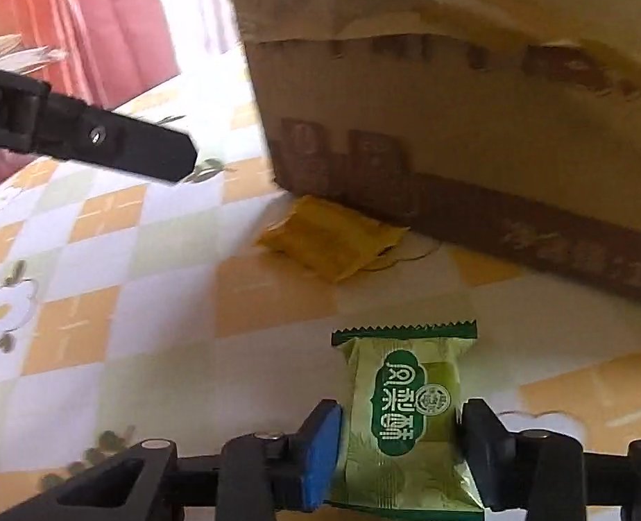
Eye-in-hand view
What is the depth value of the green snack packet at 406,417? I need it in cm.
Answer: 13.2 centimetres from the camera.
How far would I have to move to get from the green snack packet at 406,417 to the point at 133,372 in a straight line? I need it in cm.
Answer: About 13.7 centimetres, straight-line.
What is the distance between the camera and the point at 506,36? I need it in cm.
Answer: It's roughly 15.1 centimetres from the lens.
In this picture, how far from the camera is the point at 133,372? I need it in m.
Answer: Its depth is about 0.216 metres.
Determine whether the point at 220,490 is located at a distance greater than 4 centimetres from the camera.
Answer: Yes.
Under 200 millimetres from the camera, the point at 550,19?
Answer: Yes.
